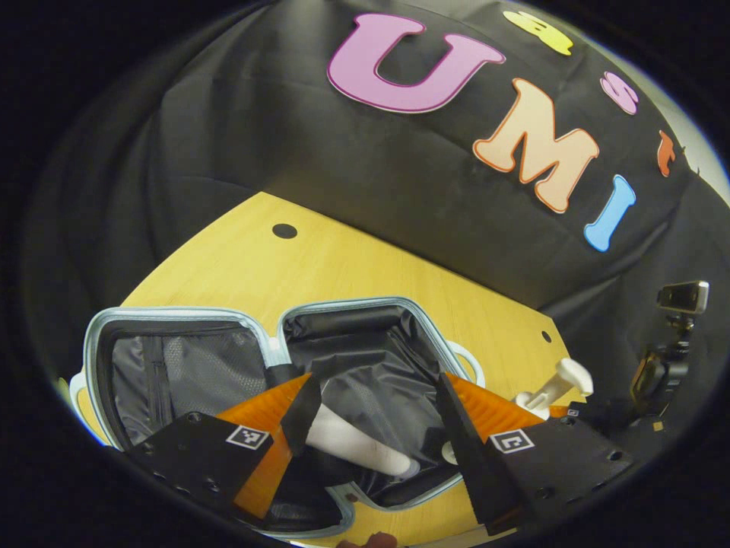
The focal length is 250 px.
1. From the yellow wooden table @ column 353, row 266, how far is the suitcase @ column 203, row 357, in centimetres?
36.3 centimetres
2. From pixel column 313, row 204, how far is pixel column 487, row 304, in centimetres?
55.3 centimetres
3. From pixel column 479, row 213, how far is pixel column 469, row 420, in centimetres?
55.7 centimetres
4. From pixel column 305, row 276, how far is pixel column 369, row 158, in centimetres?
31.5 centimetres
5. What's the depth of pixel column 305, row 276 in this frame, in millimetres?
433 millimetres
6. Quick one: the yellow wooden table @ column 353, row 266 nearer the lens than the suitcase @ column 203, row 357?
No
